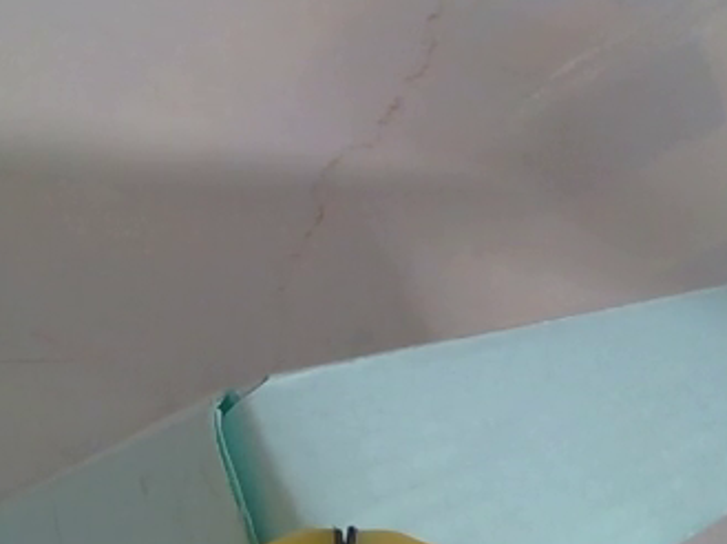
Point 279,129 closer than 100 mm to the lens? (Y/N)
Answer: N.
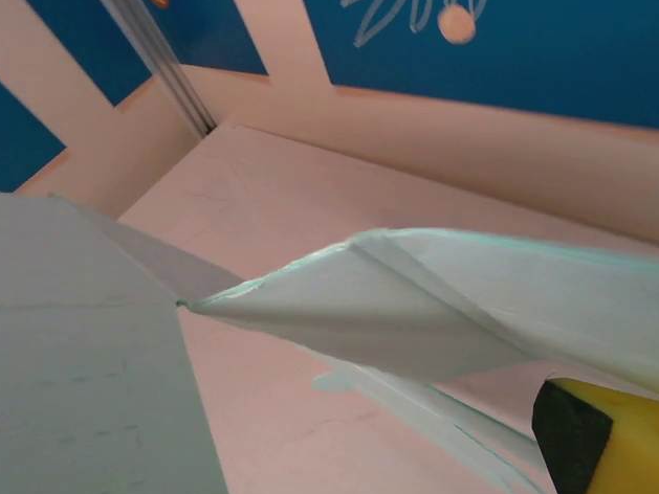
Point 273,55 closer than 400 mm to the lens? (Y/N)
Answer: N.
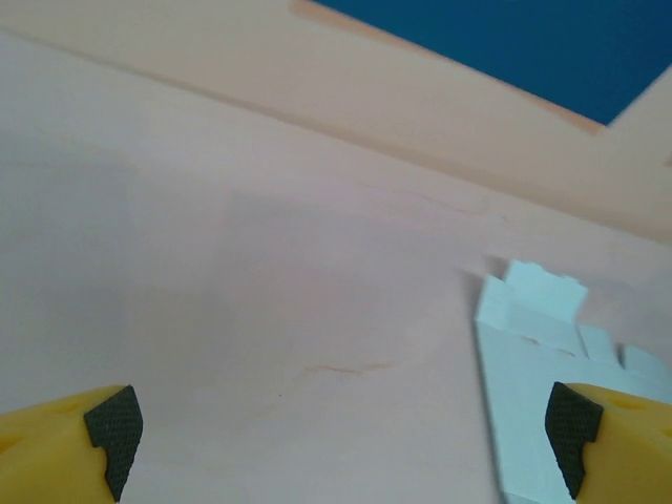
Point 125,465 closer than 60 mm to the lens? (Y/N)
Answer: N.
